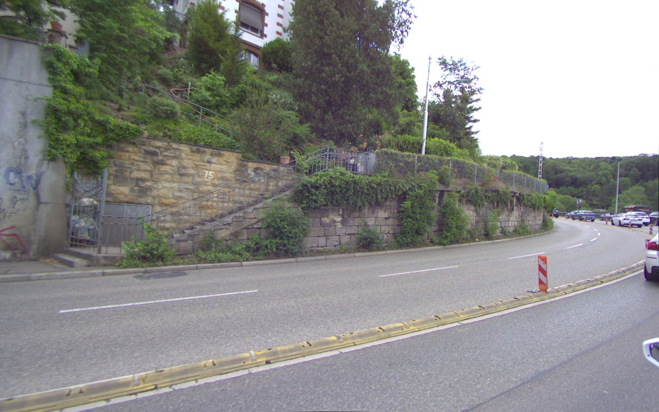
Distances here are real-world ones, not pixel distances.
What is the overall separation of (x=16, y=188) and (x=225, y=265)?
532cm

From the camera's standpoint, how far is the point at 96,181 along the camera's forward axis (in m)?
8.51

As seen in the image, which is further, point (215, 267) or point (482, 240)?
point (482, 240)

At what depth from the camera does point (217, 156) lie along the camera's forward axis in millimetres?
11721

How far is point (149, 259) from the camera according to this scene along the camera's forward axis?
339 inches

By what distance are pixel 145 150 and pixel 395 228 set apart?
9.23 metres

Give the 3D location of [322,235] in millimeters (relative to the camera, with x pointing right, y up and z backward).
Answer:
(-327, -889, -11494)

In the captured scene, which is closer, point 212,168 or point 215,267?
point 215,267

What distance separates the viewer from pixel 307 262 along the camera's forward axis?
1010 cm

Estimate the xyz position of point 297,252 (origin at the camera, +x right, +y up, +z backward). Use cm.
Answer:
(-109, -133, -1070)

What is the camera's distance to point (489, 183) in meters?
18.8

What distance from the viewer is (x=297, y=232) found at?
34.5 ft

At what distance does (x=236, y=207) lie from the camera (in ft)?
39.5

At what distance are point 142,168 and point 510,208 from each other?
19612 mm

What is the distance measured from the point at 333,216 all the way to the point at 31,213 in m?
8.25

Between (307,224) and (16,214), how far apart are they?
24.6 feet

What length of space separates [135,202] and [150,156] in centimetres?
145

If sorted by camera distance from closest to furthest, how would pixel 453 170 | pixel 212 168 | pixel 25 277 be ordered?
pixel 25 277 → pixel 212 168 → pixel 453 170

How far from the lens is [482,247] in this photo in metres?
14.3

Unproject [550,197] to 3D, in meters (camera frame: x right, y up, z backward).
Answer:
(18.22, 0.91, -28.22)

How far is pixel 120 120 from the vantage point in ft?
33.7

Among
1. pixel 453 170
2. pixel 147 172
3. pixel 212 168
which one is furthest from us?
pixel 453 170

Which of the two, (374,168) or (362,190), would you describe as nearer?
(362,190)
